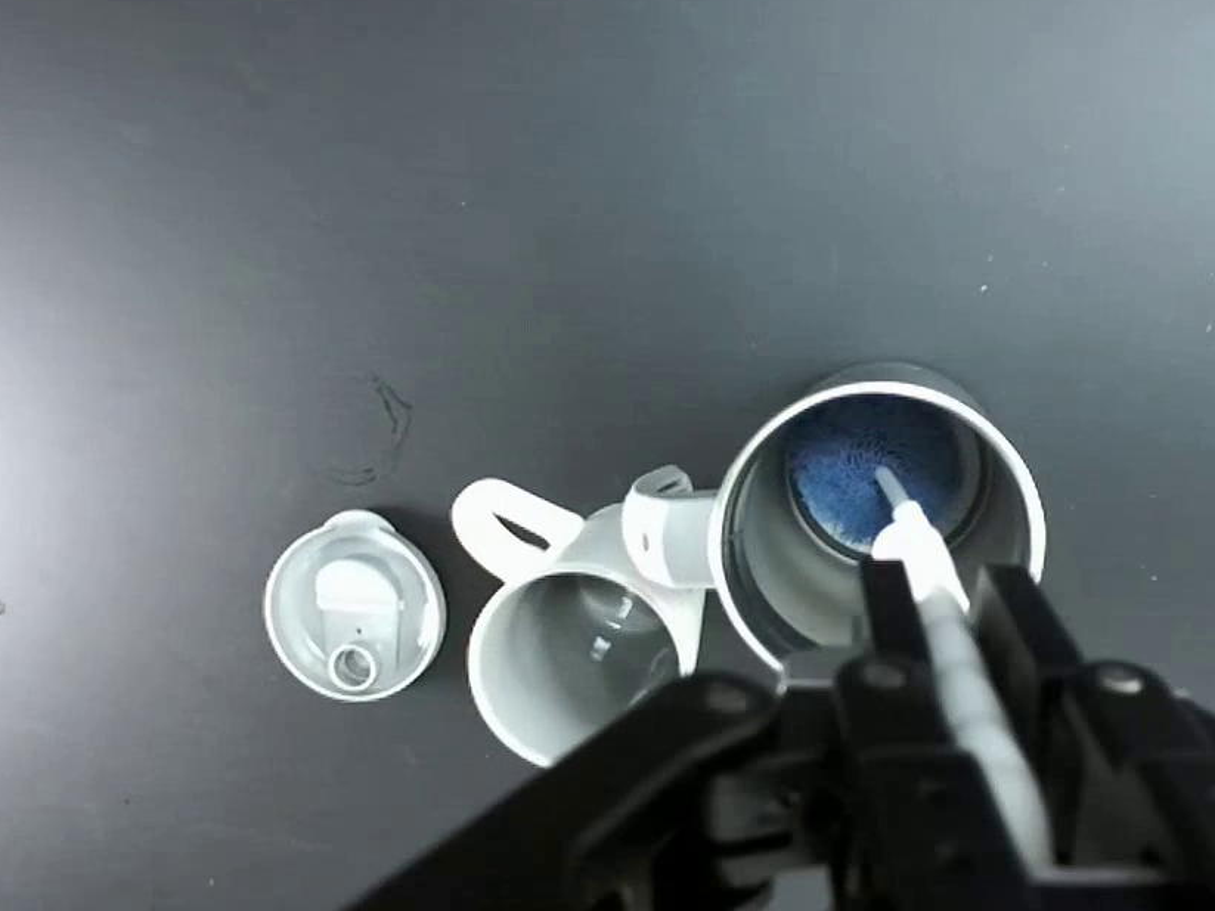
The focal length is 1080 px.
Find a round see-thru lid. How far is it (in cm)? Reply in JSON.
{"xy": [356, 604], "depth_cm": 52.8}
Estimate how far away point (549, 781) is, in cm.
10.6
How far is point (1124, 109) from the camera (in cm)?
46.1
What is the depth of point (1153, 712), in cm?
12.2
